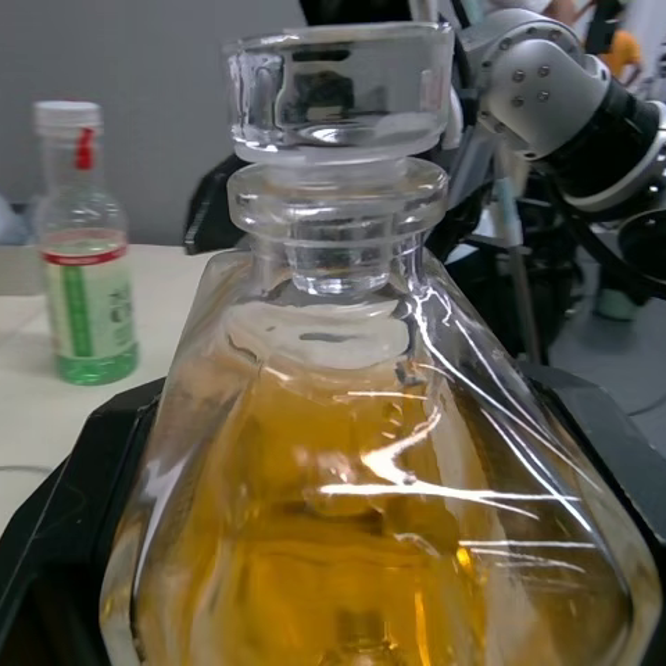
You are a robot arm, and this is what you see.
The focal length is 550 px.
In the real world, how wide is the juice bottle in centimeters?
5.9 cm
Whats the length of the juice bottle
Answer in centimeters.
19.6 cm
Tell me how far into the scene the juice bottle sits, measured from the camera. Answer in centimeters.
38.0 cm
